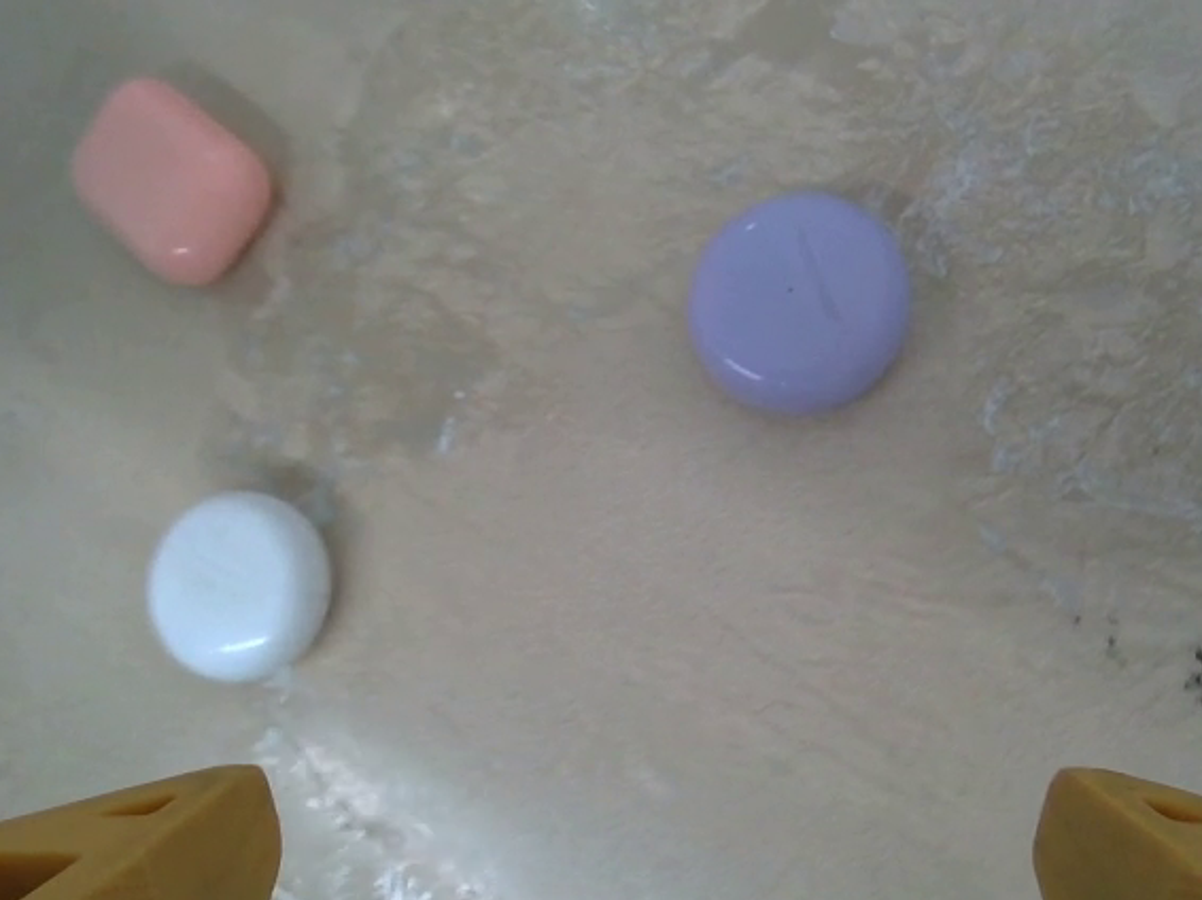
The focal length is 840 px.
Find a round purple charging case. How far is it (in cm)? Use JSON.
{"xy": [797, 306], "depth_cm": 18.0}
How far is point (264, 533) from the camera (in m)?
0.213
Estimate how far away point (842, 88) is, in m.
0.203
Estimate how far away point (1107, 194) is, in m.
0.185
